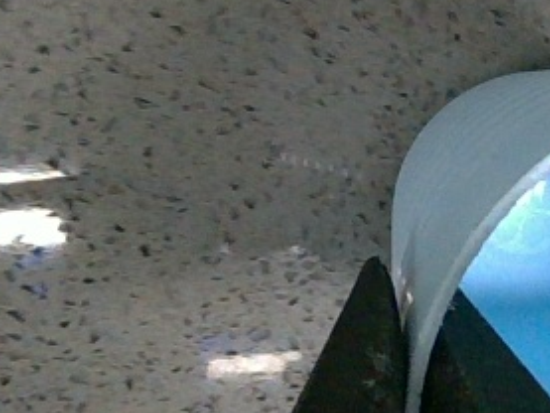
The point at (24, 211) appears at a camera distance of 0.157 m.
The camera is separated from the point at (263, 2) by 0.154 m.
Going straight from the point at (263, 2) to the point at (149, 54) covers 0.024 m.
